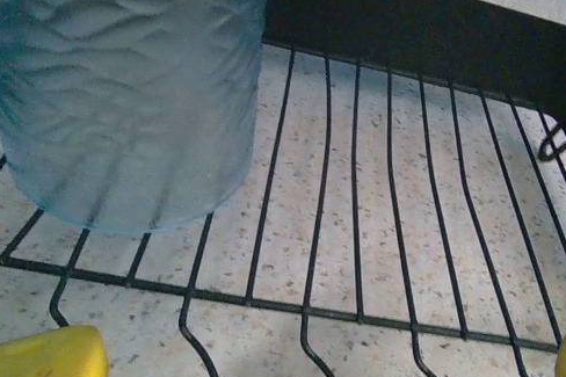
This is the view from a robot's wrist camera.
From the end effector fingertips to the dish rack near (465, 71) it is 23.5 cm.
